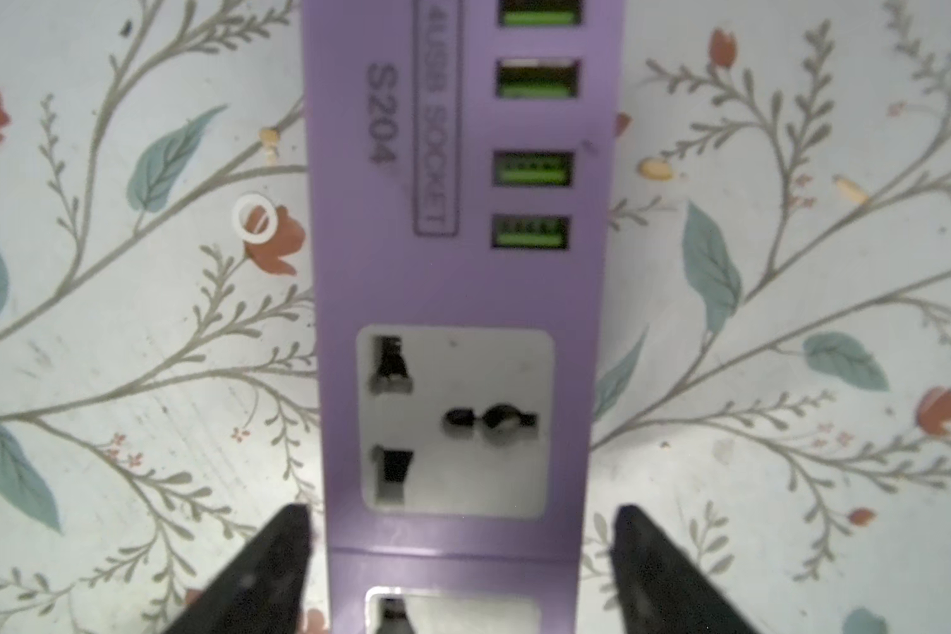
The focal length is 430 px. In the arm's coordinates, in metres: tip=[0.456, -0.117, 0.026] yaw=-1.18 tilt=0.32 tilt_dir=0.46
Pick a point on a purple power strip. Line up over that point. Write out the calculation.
Purple power strip: at (455, 211)
Going straight down, the gripper lands at: (468, 530)
Offset right in the picture ≈ -0.002 m
Offset up in the picture ≈ 0.066 m
Picture right, in the arm's axes = (cos(yaw), sin(yaw)) = (cos(-1.18), sin(-1.18)) = (0.381, -0.925)
Picture up, in the arm's axes = (-sin(yaw), cos(yaw)) = (0.925, 0.381)
Move = offset right × picture right + offset up × picture up = -0.002 × (0.381, -0.925) + 0.066 × (0.925, 0.381) = (0.060, 0.027) m
Target = tip + move = (0.456, -0.117) + (0.060, 0.027) = (0.516, -0.090) m
Length of the move = √(0.060² + 0.027²) = 0.066 m
Lined up already (within 0.02 m)? 0.066 ≥ 0.02, so no
